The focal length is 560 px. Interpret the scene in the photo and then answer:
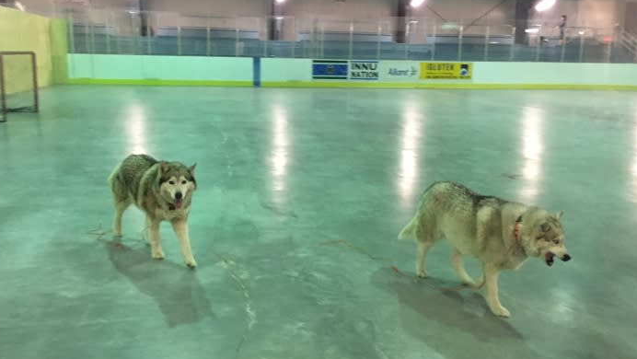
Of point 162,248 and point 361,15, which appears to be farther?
point 361,15

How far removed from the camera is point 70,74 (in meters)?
24.1

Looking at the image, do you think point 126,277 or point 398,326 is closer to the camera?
point 398,326

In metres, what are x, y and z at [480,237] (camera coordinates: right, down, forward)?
(1.08, 0.39, 3.72)

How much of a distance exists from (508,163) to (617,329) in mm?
5656

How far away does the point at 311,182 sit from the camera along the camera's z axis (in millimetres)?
7531

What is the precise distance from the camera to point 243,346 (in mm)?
3390

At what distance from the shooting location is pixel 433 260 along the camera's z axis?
491 cm

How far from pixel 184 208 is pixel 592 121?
45.3ft

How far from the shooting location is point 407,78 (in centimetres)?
2641

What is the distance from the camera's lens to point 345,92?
23415 mm

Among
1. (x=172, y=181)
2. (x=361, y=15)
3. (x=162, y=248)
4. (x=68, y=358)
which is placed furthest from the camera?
(x=361, y=15)

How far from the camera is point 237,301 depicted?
400cm

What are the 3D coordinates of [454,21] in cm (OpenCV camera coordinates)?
(777, -903, 3186)

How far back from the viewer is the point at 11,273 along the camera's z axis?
4447 millimetres

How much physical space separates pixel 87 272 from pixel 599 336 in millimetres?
3776

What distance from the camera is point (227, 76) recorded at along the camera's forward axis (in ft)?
82.4

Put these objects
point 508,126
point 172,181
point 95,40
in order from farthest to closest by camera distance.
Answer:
point 95,40 > point 508,126 > point 172,181

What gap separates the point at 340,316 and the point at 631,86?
2837cm

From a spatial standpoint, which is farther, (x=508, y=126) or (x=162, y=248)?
(x=508, y=126)

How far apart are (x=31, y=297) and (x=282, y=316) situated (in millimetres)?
1812

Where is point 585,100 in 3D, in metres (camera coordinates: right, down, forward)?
(10.29, -3.03, 21.35)

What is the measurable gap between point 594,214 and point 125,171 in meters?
5.03
